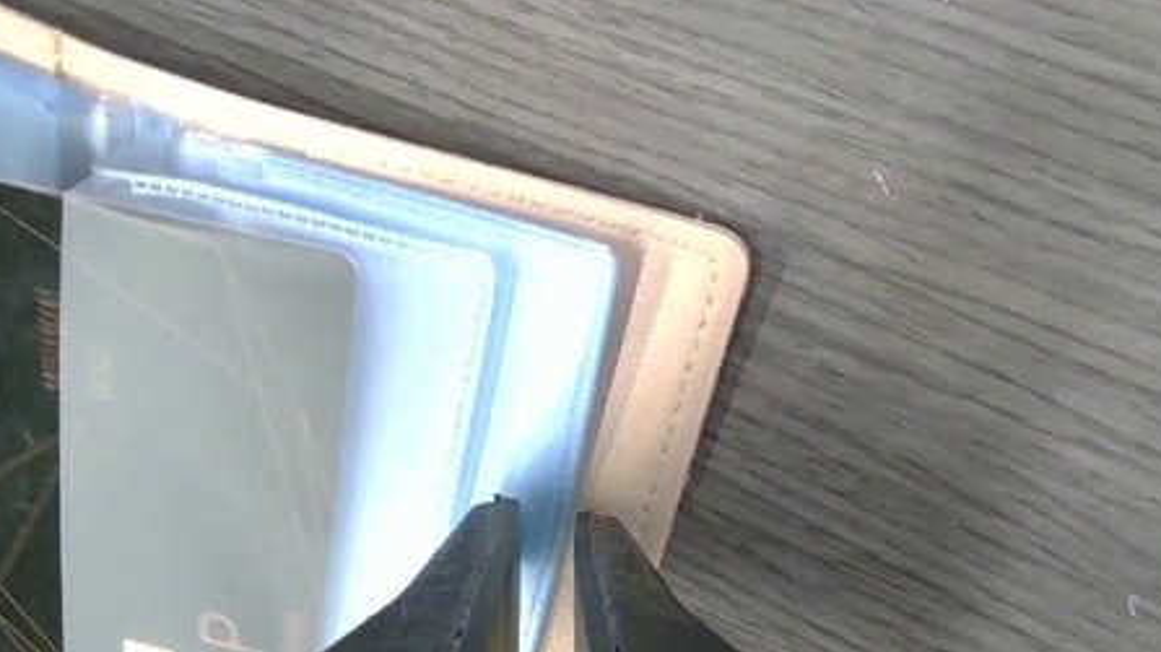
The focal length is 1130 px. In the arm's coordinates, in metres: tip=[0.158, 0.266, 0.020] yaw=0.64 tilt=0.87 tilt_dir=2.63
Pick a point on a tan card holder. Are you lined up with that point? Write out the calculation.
Tan card holder: at (679, 253)
Where the gripper would land if lowered vertically: (550, 533)
Error right in the picture ≈ 0.018 m
Error up in the picture ≈ 0.038 m
Picture right, in the arm's axes = (cos(yaw), sin(yaw)) = (cos(0.64), sin(0.64)) = (0.802, 0.597)
Picture up, in the arm's axes = (-sin(yaw), cos(yaw)) = (-0.597, 0.802)
Move = error right × picture right + error up × picture up = 0.018 × (0.802, 0.597) + 0.038 × (-0.597, 0.802) = (-0.008, 0.041) m
Target = tip + move = (0.158, 0.266) + (-0.008, 0.041) = (0.150, 0.307) m
Distance to move = √((-0.008)² + 0.041²) = 0.042 m
Lined up (within 0.02 m)? 0.042 ≥ 0.02, so no
